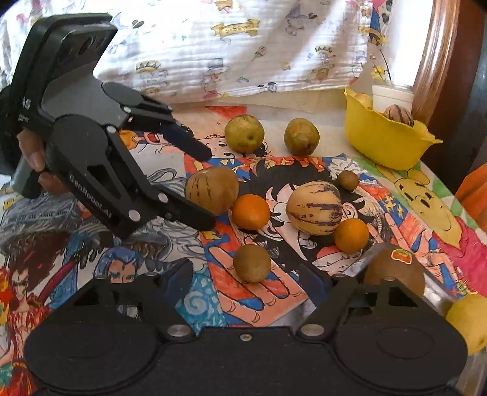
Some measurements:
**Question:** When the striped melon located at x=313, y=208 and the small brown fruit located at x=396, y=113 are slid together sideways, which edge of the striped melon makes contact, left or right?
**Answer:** Right

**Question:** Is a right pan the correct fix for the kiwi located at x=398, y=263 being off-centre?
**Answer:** Yes

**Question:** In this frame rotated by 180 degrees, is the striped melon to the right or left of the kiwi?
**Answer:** Right

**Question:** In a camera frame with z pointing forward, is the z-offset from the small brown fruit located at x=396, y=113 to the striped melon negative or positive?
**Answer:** Negative

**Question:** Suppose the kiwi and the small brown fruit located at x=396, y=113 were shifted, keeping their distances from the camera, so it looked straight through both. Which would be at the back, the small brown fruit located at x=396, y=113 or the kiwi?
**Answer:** The small brown fruit

